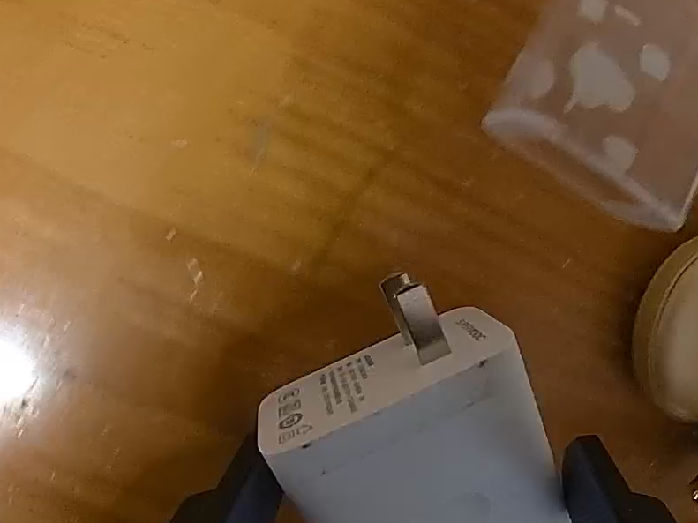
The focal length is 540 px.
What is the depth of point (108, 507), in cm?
11.2
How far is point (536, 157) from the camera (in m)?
0.11
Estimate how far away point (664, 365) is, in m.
0.12
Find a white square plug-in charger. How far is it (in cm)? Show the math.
Pixel: (415, 461)
Endpoints: (301, 514), (529, 382)
Size in the image = √((529 - 301)² + (514 - 382)²) = 263 px
Physical size ≈ 4.8 cm
Distance = focal length × physical size / size in the image = 540 × 4.8 / 263 = 9.9 cm
